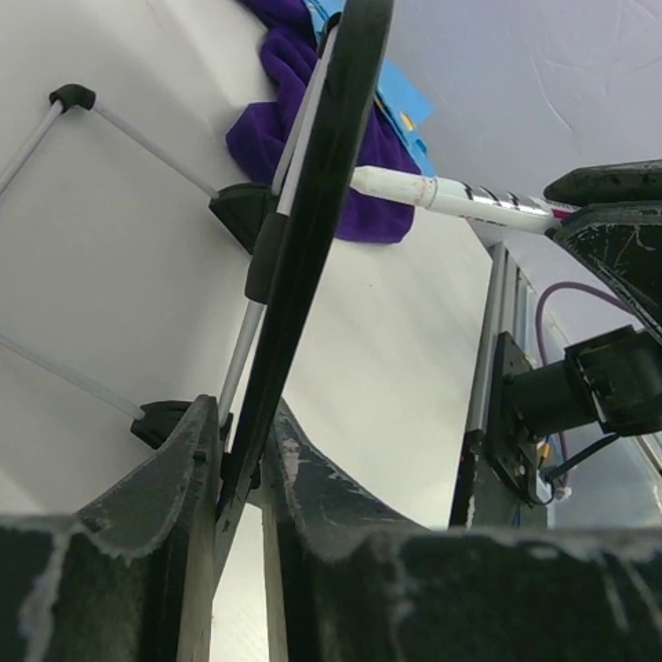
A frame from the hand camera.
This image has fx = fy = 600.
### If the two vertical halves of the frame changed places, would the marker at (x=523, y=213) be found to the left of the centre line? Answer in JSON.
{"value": "yes"}

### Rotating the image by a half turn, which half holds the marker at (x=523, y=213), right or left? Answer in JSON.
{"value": "left"}

